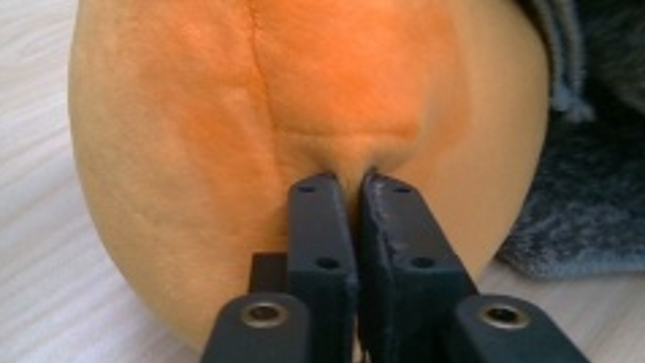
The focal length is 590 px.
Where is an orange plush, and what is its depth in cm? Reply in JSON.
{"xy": [294, 60], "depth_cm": 10.4}
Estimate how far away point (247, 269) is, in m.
0.108
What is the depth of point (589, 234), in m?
0.213
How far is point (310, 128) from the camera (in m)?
0.100
